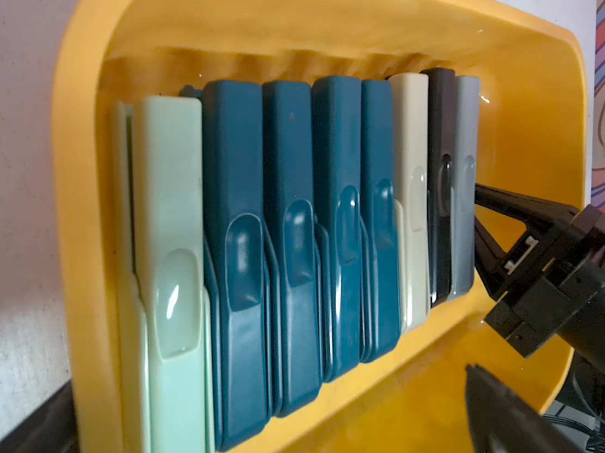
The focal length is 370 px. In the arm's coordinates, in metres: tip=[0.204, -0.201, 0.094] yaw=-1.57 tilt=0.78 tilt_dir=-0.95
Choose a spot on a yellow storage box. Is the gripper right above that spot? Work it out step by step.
Yellow storage box: pixel (265, 0)
Spot straight below the gripper: (198, 327)
Gap right in the image ≈ 0.019 m
Gap up in the image ≈ 0.106 m
Image right, in the arm's axes = (cos(yaw), sin(yaw)) = (cos(-1.57), sin(-1.57)) = (0.001, -1.000)
Image up, in the arm's axes = (-sin(yaw), cos(yaw)) = (1.000, 0.001)
Move = gap right · image right + gap up · image up = 0.019 · (0.001, -1.000) + 0.106 · (1.000, 0.001) = (0.106, -0.019) m
Goal = tip + move = (0.204, -0.201) + (0.106, -0.019) = (0.310, -0.220) m
Distance to move = √(0.106² + (-0.019)²) = 0.108 m
Lined up (within 0.02 m)? 0.108 ≥ 0.02, so no
